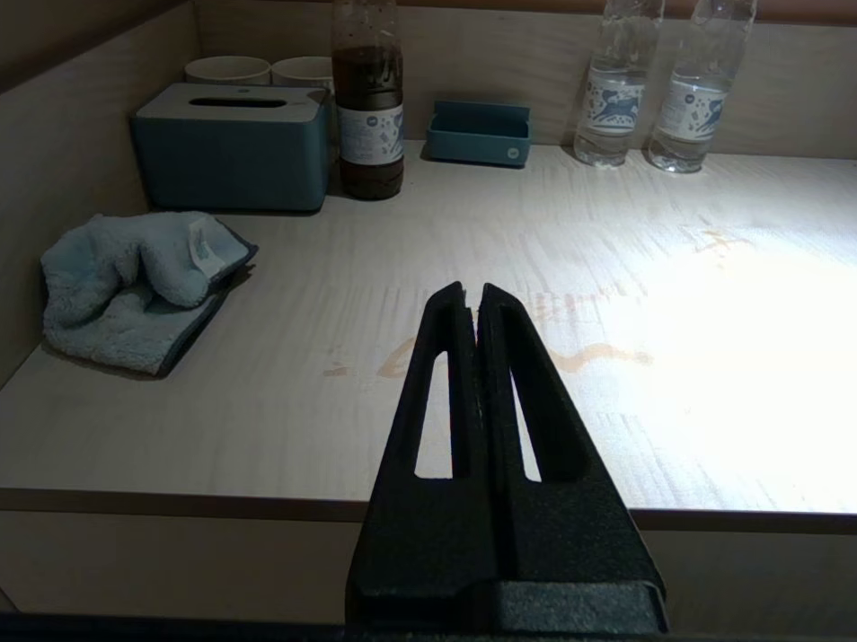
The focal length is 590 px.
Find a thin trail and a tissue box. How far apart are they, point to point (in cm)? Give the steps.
Thin trail: pixel (587, 355), depth ≈ 40.5 cm
Tissue box: pixel (232, 144), depth ≈ 50.0 cm
Offset in the image plane ≈ 32.9 cm
Depth offset = 50.0 − 40.5 = 9.5 cm
Distance = √(offset in the image plane² + depth offset²) = √(32.9² + 9.5²) = 34.2 cm
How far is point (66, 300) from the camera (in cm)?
38.5
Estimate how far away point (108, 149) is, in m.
0.462
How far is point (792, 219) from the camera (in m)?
0.585
